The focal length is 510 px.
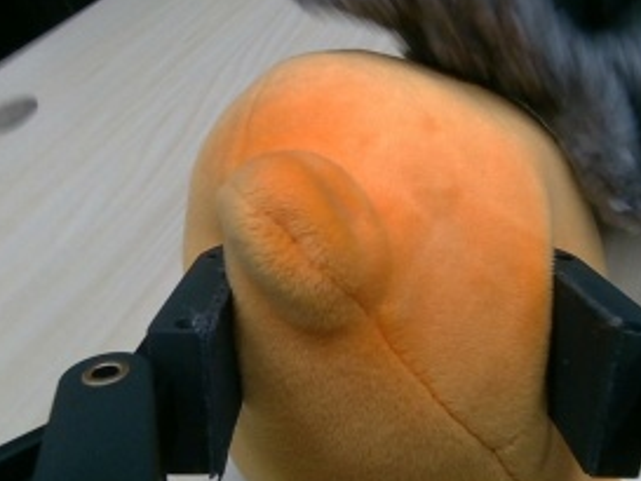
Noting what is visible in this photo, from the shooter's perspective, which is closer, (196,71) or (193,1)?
(196,71)

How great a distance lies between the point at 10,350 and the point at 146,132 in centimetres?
16.3

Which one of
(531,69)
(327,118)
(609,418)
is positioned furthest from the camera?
(531,69)

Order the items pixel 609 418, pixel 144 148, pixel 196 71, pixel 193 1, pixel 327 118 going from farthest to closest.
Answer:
pixel 193 1, pixel 196 71, pixel 144 148, pixel 327 118, pixel 609 418

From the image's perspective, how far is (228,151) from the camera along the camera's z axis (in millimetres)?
94

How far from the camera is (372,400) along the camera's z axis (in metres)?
0.077

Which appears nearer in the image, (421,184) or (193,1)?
(421,184)

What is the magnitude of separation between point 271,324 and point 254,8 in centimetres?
42.6

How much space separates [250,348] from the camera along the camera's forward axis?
82 millimetres

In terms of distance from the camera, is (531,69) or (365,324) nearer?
(365,324)

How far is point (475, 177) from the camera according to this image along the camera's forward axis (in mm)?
83

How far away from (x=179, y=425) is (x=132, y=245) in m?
0.209

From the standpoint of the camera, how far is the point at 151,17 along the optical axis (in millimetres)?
476

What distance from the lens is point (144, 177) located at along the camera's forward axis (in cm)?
30.6

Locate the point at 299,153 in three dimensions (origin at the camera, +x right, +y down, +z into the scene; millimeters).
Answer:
(-3, -14, 82)

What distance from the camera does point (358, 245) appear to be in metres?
0.076

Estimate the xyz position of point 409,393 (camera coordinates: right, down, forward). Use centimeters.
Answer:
(1.3, 2.3, 7.6)

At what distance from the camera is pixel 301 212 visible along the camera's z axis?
7.6cm

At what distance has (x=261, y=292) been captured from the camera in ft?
0.257

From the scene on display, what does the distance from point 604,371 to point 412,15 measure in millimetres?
92

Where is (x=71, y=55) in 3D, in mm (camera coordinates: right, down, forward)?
(-218, -163, 453)

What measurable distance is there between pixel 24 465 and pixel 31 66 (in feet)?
1.576

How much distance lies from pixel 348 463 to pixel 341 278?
2.9 cm
